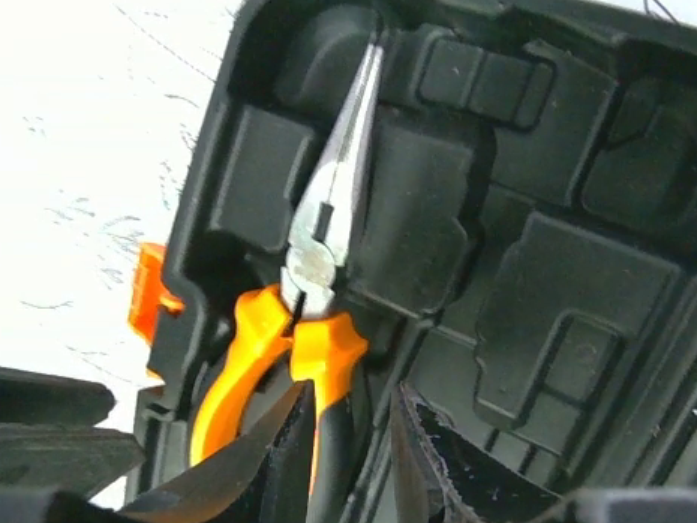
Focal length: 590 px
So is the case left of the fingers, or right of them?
right
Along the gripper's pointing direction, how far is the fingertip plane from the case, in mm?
23
